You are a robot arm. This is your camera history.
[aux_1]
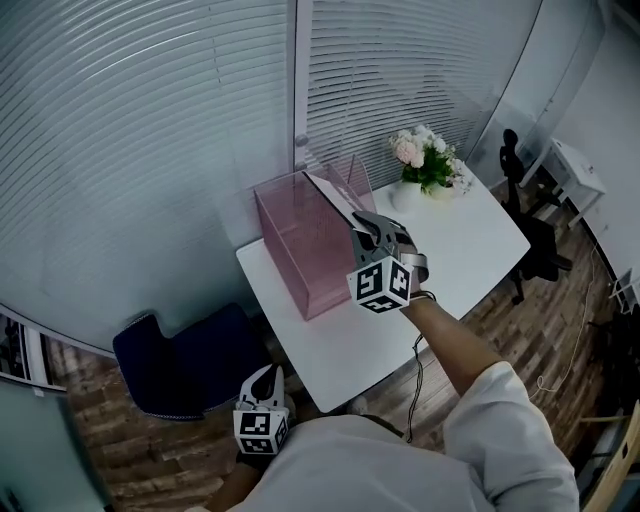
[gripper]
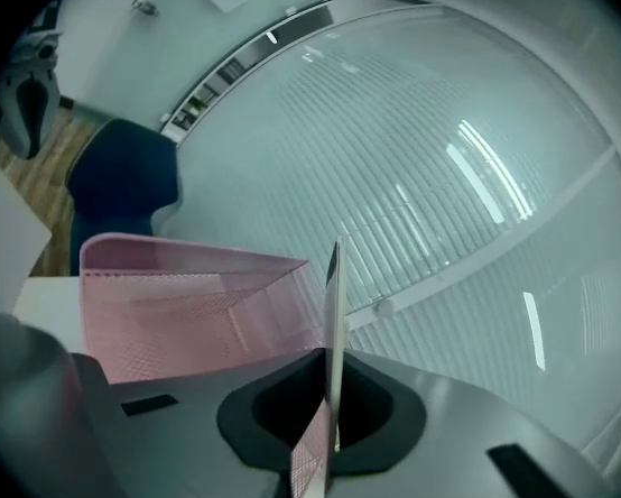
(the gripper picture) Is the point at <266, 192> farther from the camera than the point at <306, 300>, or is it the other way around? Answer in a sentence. The more distant is the point at <266, 192>.
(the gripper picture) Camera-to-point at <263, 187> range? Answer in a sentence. Its depth is about 477 millimeters.
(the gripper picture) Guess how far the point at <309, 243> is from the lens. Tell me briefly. 399 millimeters.
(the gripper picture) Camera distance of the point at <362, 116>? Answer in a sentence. It's 377 millimeters away.
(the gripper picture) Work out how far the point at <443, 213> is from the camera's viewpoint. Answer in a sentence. I'd estimate 282 millimeters.
